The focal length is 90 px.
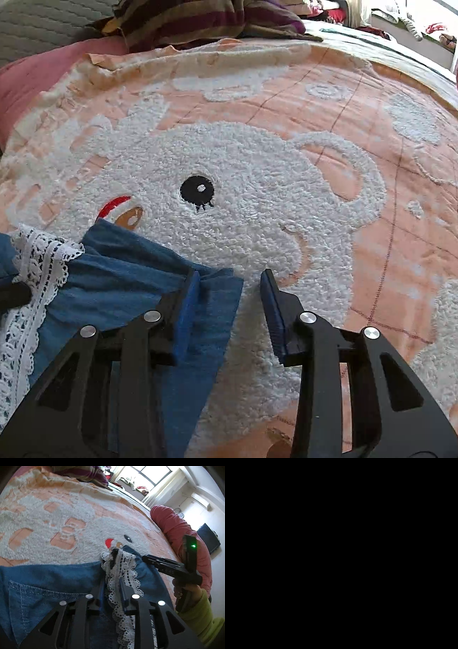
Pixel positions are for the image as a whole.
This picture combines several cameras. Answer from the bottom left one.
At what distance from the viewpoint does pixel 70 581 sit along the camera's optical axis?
3.53 inches

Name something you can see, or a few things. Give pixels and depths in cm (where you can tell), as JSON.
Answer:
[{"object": "blue denim pants", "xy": [46, 577], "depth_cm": 7.2}, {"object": "red pillow", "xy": [179, 528], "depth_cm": 51.3}, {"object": "stitched back pocket", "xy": [35, 598]}, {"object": "yellow-green sleeve", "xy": [199, 617]}, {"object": "bright window", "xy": [148, 473]}]

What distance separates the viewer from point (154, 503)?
220.6 cm

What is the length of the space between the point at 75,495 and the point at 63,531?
22.6 cm

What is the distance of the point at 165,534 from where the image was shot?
0.662 metres

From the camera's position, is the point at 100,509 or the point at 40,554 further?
the point at 100,509

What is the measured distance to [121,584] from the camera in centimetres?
10.1

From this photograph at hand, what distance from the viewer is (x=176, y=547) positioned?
0.560 meters

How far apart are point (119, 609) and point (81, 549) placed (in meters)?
0.115

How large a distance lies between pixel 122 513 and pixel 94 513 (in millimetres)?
179

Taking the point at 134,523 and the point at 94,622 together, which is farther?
the point at 134,523

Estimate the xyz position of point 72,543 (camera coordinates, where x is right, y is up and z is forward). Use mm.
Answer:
(-70, 27, 143)

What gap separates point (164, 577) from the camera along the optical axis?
10.28 inches

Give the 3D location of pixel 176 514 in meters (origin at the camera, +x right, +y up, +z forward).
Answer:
(0.597, 0.402, 0.547)

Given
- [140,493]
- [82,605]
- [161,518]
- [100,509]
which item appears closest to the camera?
[82,605]

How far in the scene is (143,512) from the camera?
1.957ft

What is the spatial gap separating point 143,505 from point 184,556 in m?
1.263

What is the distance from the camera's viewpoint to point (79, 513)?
203 mm
